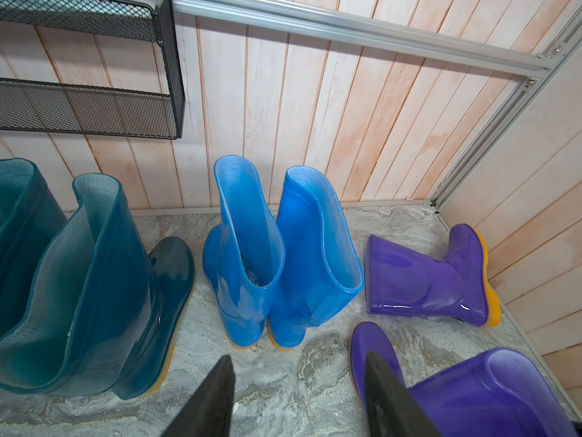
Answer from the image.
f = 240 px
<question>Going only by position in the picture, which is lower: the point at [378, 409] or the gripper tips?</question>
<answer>In the picture, the point at [378, 409] appears lower than the gripper tips.</answer>
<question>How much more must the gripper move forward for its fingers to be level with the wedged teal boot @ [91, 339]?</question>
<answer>5.8 cm forward.</answer>
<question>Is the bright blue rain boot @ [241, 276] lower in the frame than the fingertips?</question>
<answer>No.</answer>
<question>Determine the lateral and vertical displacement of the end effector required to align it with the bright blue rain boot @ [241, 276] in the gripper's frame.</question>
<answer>It's 5.1 cm left and 4.9 cm down.</answer>
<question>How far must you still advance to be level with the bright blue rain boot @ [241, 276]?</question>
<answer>It's 11.1 cm.</answer>
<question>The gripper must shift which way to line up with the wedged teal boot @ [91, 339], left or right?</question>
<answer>Left, no doubt.</answer>
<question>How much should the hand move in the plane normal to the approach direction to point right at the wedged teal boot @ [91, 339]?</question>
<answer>Go 14.7 cm left and 5.8 cm down.</answer>
